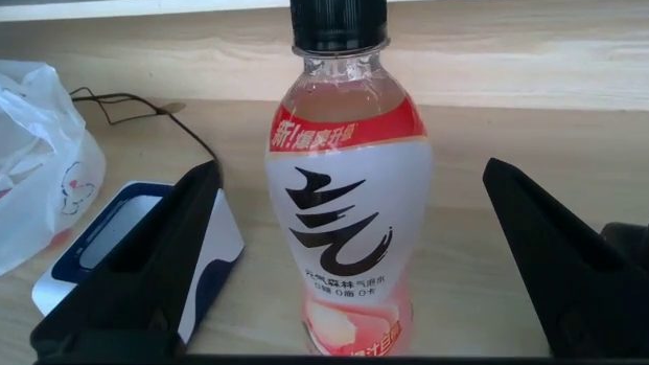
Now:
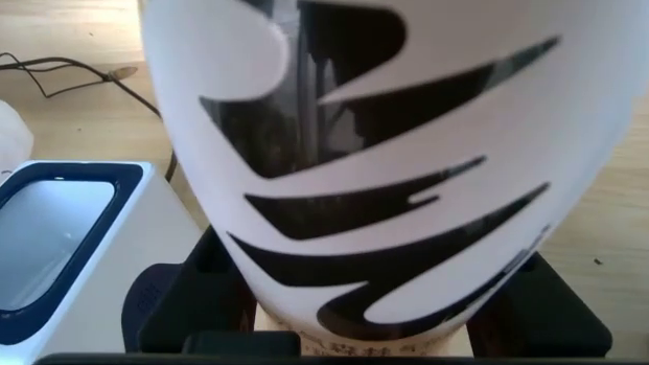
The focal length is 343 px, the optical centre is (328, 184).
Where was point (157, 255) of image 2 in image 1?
[217, 252]
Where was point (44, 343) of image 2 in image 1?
hidden
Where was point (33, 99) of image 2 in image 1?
[101, 126]
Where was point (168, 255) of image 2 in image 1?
[223, 253]
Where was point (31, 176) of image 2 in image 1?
[133, 192]
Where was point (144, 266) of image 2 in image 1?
[210, 259]
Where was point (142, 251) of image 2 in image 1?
[209, 248]
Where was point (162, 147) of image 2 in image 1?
hidden
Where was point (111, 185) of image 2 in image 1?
hidden
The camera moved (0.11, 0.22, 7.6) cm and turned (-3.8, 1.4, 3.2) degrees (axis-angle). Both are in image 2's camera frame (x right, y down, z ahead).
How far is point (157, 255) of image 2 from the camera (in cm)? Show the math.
Match in image 1: (217, 252)
Lens distortion: small
With the camera's turn undone = (217, 252) rotated by (3.8, -1.4, -3.2) degrees = (212, 235)
Shift in x = 212 - 157 = 55 px
Pixels from centre = 212 - 328 = -116 px
Depth = (focal length * move right - pixels from centre * move ahead) / shift = (343 * 0.11 - (-116) * 7.6) / 55 = (37.73 - (-881.6)) / 55 = 919.33 / 55 = 16.7 cm
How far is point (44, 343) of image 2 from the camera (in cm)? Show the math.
Match in image 1: hidden, so can't triangulate
Depth by eye: about 11.6 cm
